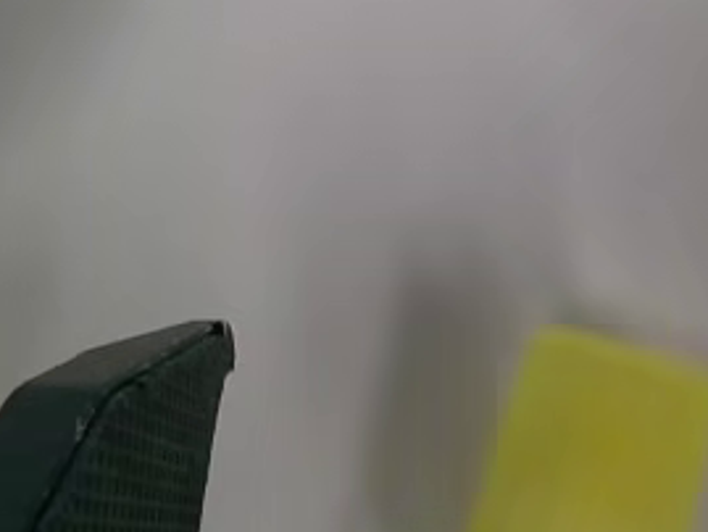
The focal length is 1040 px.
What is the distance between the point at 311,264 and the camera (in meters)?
0.137

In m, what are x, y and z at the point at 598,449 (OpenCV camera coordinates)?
(0.028, 0.021, 0.118)

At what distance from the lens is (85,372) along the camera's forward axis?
8.3 cm

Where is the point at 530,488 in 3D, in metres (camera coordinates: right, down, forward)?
(0.020, 0.026, 0.117)

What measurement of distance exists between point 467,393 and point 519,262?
0.063 ft

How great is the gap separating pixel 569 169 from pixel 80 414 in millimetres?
84

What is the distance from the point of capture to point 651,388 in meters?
0.120

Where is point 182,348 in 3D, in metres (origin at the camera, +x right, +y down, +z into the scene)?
(-0.015, 0.007, 0.093)

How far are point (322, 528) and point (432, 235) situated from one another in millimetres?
40

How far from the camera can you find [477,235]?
0.137 meters

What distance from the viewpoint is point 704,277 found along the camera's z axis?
13.0 cm

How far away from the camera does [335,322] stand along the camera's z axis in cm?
13.3

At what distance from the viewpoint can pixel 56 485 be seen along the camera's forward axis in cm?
6.8

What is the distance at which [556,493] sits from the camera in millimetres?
117

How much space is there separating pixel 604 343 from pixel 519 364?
0.44 inches

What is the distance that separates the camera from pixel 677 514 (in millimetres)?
115
